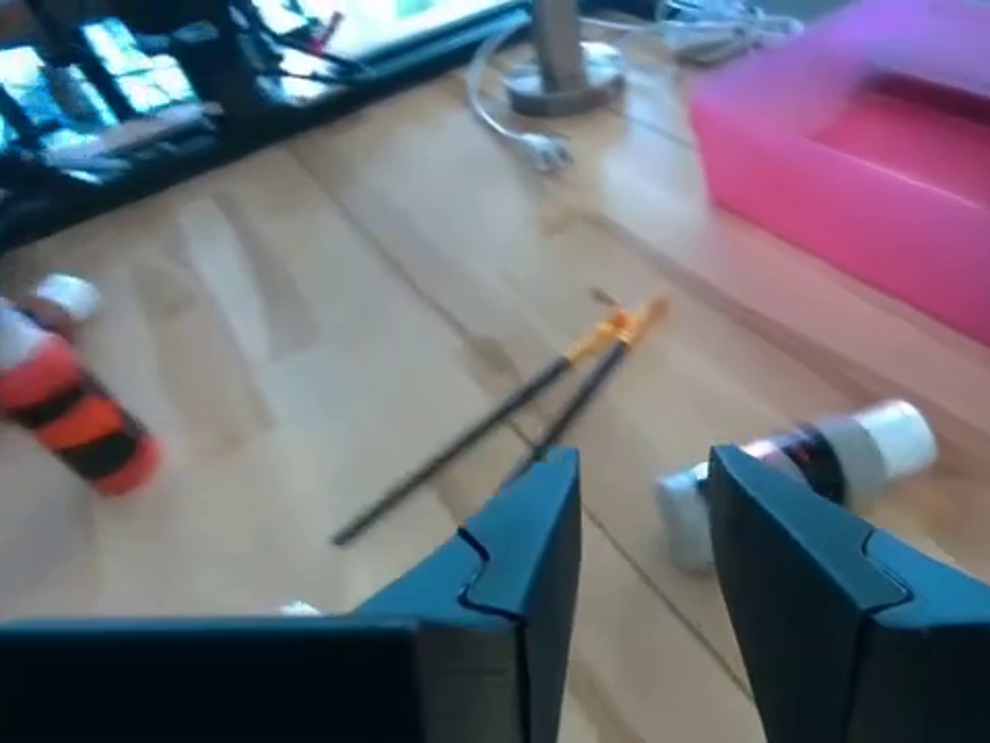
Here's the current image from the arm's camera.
Along the gripper's forward direction, how far do the fingertips have left to the white cap @ <894, 422>?
[A] 12.4 centimetres [B] 8.8 centimetres
A
Which way should you move, and how far in each direction, so you point directly at the pink tray @ <871, 126>?
[A] right 17.2 centimetres; down 4.8 centimetres [B] right 17.2 centimetres; up 4.8 centimetres [C] left 17.2 centimetres; down 4.8 centimetres [D] left 17.2 centimetres; up 4.8 centimetres
B
Give the lateral move that would center the gripper on the white cap @ <894, 422>.
[A] right 9.8 centimetres [B] left 9.8 centimetres
A
Given the gripper's current pointing direction, how far ahead of the fingertips is the pink tray @ <871, 126>?
[A] 37.5 centimetres [B] 4.9 centimetres [C] 9.6 centimetres [D] 19.0 centimetres
A
